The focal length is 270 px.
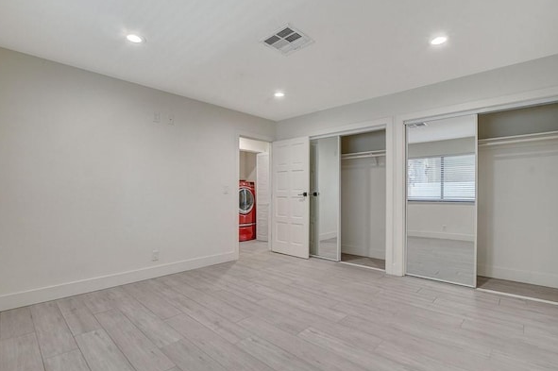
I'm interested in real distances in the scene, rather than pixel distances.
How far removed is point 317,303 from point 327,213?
221 cm

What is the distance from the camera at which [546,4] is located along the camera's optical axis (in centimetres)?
213

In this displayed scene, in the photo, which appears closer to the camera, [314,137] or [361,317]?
[361,317]

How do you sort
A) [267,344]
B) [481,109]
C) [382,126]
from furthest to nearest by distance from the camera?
[382,126] → [481,109] → [267,344]

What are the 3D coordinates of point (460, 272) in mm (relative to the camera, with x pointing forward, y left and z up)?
(3904, -2557, -1229)

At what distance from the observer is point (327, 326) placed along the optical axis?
2358mm

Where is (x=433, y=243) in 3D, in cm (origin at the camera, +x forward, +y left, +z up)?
(512, -286, -107)

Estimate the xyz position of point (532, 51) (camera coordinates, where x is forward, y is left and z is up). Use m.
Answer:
(2.83, -2.54, 1.34)

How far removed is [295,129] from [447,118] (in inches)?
96.4

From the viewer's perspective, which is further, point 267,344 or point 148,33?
point 148,33

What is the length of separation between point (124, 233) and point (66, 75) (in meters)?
1.94

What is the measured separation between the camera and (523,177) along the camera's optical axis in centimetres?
358

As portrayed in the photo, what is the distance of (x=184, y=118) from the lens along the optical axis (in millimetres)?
4130

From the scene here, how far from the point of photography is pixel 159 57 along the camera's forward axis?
9.59 ft

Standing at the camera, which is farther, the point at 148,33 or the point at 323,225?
the point at 323,225

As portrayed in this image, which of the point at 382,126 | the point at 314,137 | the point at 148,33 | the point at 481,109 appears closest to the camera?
the point at 148,33

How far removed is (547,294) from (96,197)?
5.32 meters

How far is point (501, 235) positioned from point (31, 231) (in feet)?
18.4

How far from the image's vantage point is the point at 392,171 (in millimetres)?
3944

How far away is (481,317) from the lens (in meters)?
2.57

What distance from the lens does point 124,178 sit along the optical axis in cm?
347

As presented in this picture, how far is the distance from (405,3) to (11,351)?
386 cm

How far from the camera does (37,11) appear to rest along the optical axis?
86.0 inches
